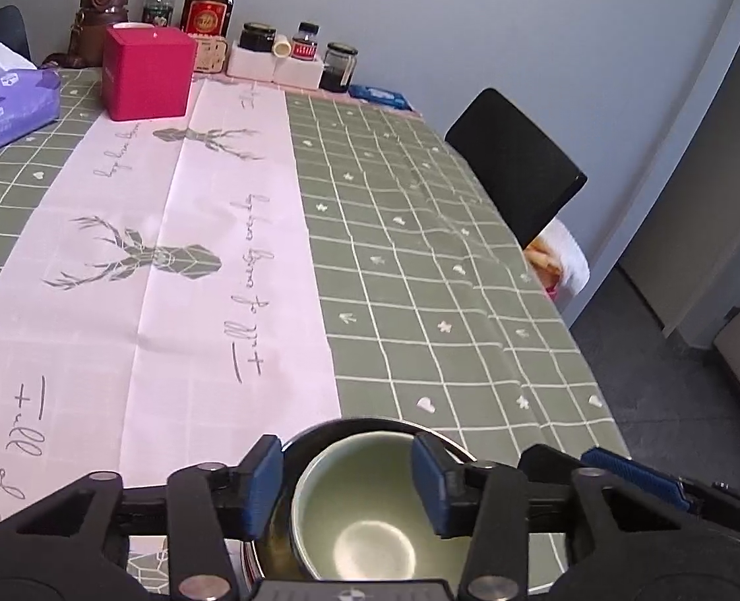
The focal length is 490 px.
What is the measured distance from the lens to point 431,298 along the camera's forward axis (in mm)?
504

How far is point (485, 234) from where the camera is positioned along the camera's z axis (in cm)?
64.9

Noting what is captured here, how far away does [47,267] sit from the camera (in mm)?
364

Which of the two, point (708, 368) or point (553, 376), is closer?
point (553, 376)

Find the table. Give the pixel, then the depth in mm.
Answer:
[415,257], 553 mm

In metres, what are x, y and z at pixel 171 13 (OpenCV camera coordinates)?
(-0.387, -0.583, 0.807)

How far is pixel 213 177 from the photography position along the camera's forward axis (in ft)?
1.810

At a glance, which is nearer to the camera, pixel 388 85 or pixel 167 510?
pixel 167 510

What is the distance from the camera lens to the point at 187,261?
428mm

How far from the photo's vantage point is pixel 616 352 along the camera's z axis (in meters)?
1.961

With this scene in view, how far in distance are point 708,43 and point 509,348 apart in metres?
1.308

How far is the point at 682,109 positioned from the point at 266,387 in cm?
145.5

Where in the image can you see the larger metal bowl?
(326, 439)

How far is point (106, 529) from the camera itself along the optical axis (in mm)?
69

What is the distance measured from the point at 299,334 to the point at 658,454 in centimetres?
171.6

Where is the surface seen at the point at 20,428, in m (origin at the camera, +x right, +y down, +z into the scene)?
(-0.227, 0.080, 0.254)

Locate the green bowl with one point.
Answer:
[372,515]

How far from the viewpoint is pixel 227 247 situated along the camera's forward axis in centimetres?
46.2

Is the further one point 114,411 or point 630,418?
point 630,418

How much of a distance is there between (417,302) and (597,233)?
120.5 cm
